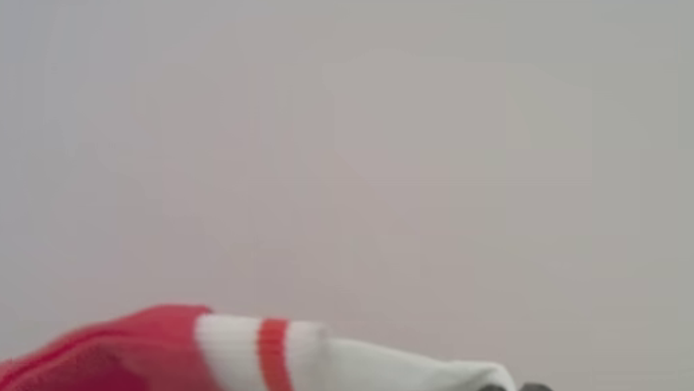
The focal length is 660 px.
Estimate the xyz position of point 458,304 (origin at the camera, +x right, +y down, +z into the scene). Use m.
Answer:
(0.055, 0.054, 0.330)

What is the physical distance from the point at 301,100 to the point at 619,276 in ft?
0.553

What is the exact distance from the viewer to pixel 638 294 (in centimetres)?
29.7

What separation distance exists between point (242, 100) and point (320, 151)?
4.2 cm

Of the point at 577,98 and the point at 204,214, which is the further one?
the point at 204,214

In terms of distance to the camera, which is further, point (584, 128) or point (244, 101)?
point (244, 101)

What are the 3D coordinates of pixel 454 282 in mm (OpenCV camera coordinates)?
(52, 43, 327)

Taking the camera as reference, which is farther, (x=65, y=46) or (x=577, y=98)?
(x=65, y=46)

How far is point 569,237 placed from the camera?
0.298 meters

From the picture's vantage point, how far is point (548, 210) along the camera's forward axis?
298 millimetres

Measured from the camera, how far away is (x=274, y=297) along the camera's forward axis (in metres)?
0.369

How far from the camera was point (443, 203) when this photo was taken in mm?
316

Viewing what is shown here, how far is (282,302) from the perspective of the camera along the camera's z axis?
369 mm

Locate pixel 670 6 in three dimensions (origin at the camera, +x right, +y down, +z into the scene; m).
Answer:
(0.127, -0.077, 0.255)

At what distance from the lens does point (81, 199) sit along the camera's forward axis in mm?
392

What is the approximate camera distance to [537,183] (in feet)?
0.970

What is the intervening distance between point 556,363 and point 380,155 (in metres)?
0.137

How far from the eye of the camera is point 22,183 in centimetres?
40.3

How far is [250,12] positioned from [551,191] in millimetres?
154

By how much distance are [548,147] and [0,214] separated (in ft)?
0.996

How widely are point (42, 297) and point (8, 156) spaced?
84mm
